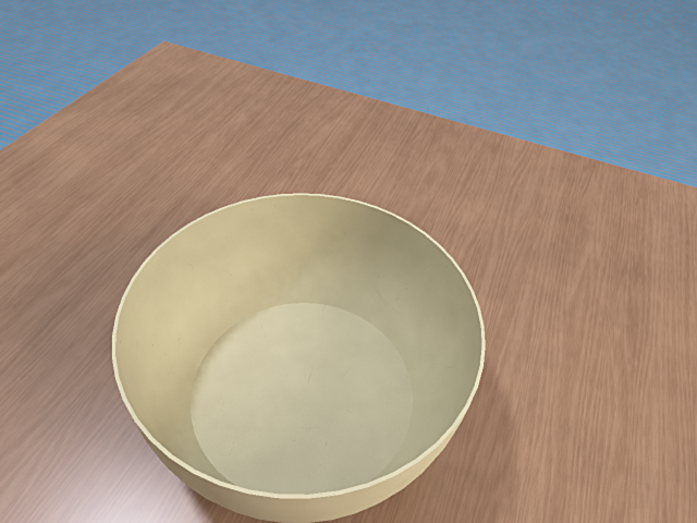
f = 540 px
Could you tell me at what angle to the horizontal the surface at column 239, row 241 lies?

Roughly 83 degrees

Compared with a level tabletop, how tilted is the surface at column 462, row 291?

Roughly 89 degrees

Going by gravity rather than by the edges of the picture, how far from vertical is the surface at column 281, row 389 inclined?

Roughly 90 degrees

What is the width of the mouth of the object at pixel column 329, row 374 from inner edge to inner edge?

Roughly 192 millimeters

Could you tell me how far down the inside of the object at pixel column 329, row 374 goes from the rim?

Roughly 84 millimeters

